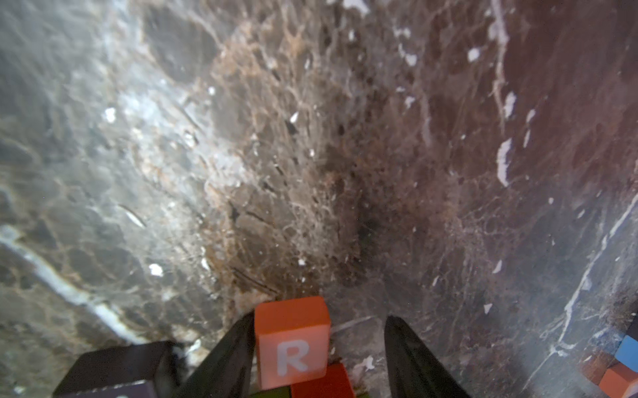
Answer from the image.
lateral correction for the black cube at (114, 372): left
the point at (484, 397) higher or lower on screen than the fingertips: lower
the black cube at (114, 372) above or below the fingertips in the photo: below
